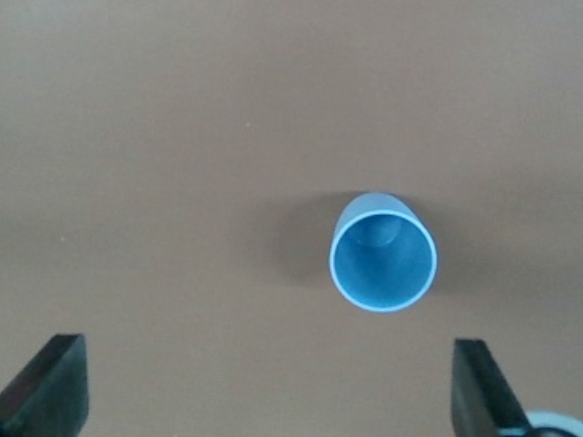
(1) Along the approach direction, how far is the light-blue cup seen at (382, 252) past the fingertips, in cm? Answer in JSON.
Solution: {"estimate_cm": 37.9}
(2) Horizontal alignment with the light-blue cup seen at (382, 252) requires moving which way, left or right? Answer in JSON.
Solution: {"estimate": "right"}
